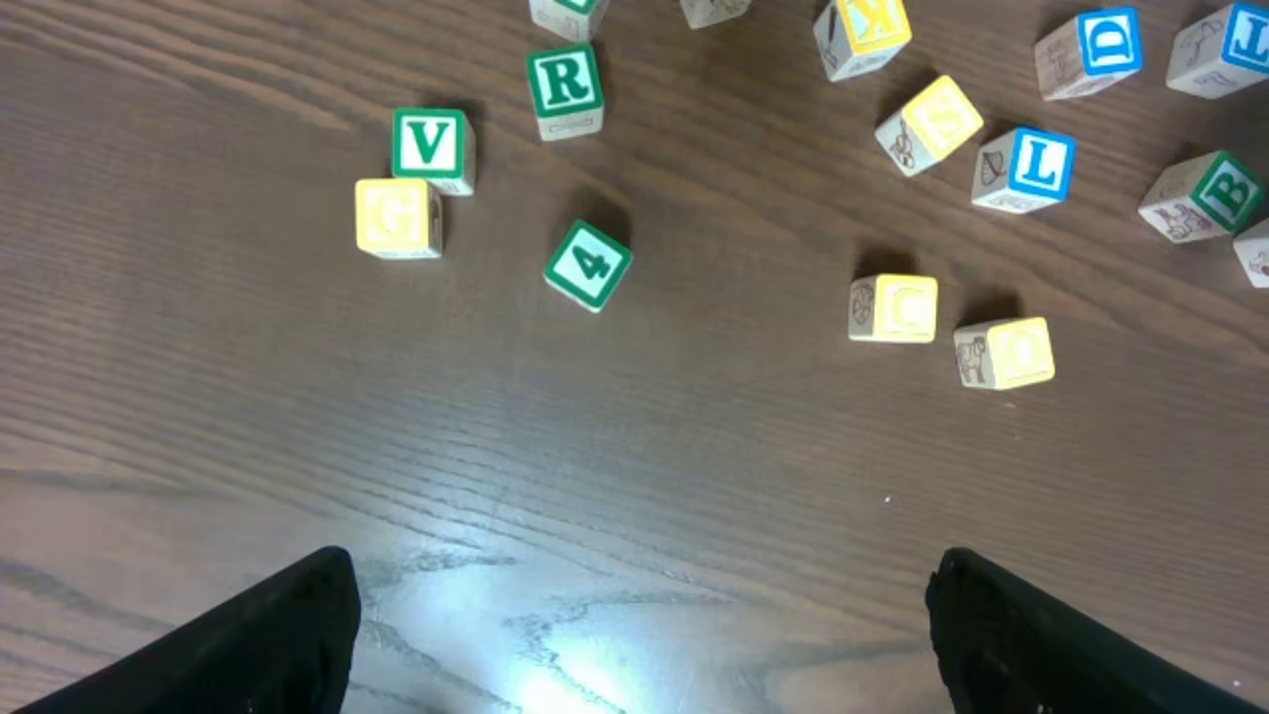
Question: Can you estimate how wide the green-lettered block at (587,266) actually is?
A. 0.106 m
B. 0.029 m
C. 0.056 m
Answer: B.

Question: How far off is the green-lettered block at (587,266) from whoever took this picture?
A. 0.282 m
B. 0.592 m
Answer: A.

